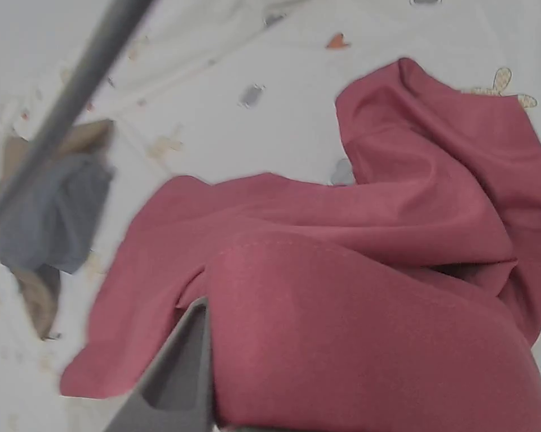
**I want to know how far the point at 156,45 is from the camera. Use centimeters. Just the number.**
49.0

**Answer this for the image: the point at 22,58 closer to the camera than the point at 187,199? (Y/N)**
N

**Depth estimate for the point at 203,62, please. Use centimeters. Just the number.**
48.2

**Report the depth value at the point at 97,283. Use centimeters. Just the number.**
45.2

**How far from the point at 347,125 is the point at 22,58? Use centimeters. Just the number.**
132.8

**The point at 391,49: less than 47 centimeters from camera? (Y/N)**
Y

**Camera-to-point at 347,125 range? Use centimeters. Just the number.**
22.7

